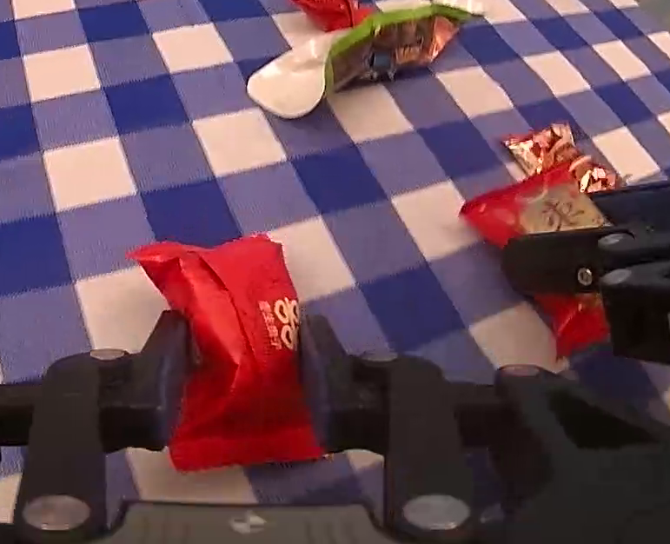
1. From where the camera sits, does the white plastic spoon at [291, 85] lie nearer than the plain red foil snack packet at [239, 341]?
no
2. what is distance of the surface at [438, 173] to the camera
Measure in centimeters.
24.4 cm
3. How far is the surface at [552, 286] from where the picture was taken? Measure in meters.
0.187 m
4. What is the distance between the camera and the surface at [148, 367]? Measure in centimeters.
10.9 cm
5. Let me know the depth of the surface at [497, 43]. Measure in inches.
11.8 in
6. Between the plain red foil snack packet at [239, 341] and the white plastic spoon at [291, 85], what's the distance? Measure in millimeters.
126 mm
